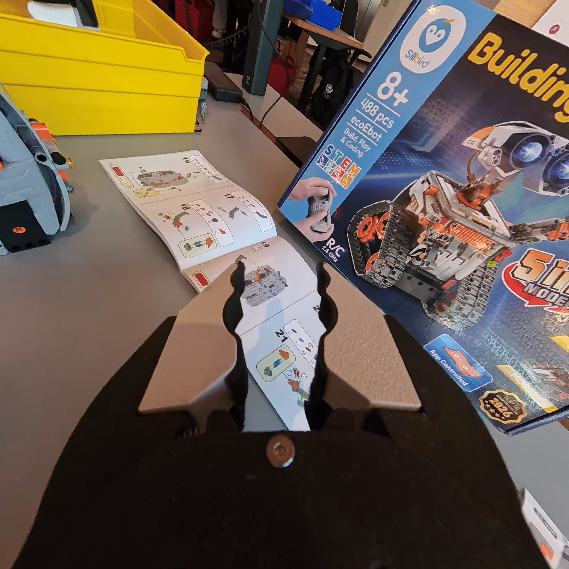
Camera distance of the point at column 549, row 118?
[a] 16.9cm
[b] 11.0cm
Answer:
a
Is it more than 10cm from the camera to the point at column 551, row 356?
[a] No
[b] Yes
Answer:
b
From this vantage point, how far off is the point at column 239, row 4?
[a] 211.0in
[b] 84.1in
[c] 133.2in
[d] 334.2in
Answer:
b
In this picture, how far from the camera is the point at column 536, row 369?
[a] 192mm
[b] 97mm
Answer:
a
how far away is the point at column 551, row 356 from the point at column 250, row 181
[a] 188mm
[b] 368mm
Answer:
b
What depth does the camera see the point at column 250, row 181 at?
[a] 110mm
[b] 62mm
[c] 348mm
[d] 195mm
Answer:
c
